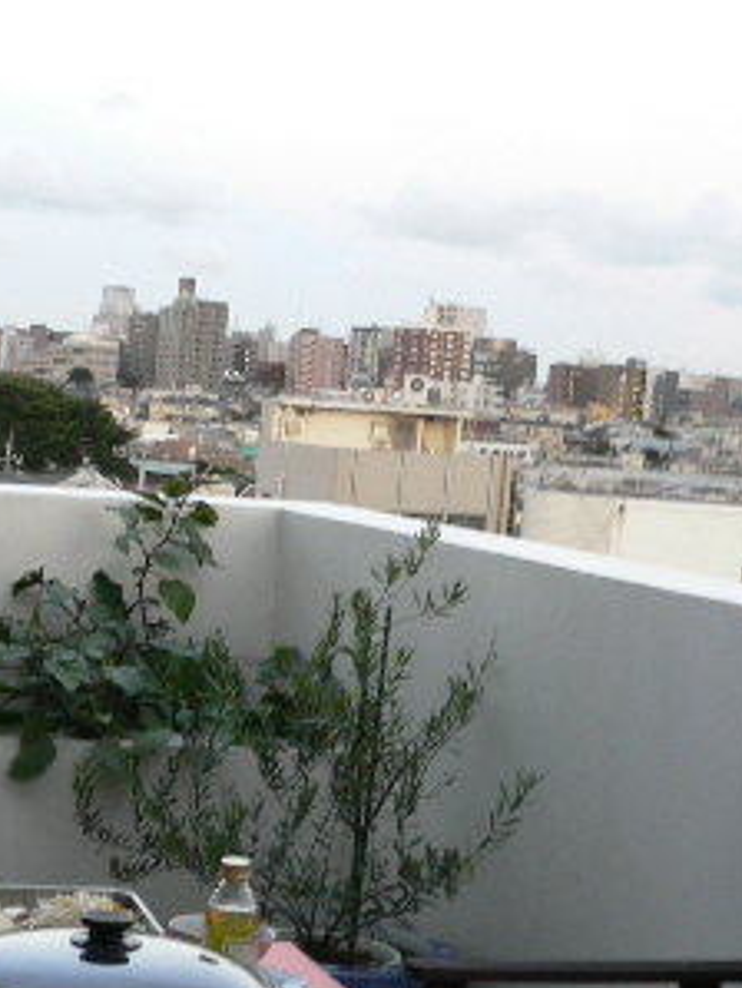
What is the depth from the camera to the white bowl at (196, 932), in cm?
303.0
